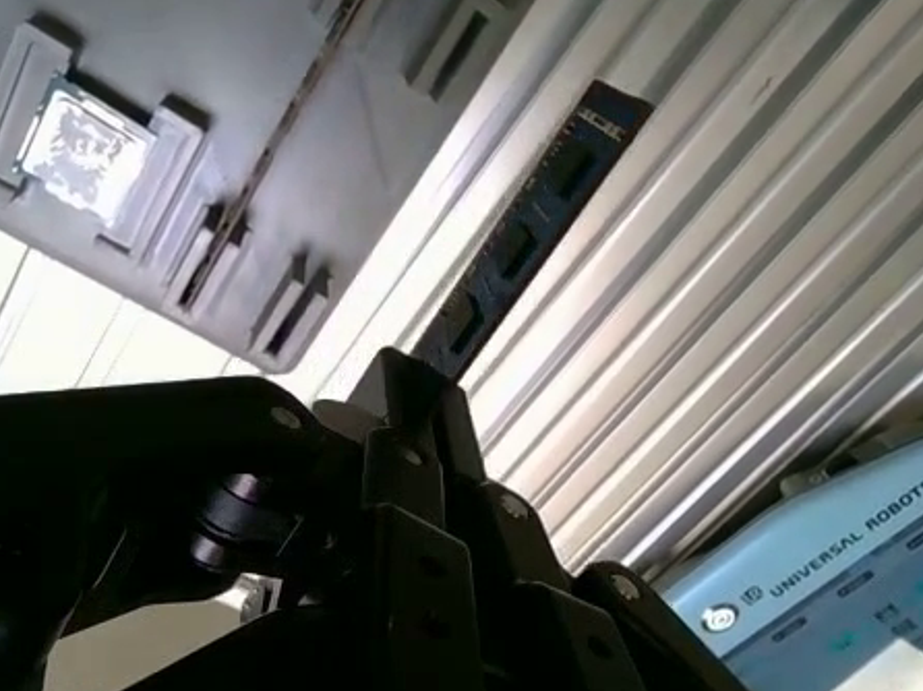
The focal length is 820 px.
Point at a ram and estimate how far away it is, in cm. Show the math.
Location: (537, 224)
Edge pixels: (434, 366), (623, 94)
Size in the image = √((623 - 434)² + (366 - 94)²) = 331 px
Actual size ≈ 5.6 cm
Distance = focal length · actual size / size in the image = 820 · 5.6 / 331 = 13.9 cm
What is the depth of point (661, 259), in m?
0.32
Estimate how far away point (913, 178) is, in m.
0.31
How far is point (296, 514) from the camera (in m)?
0.11
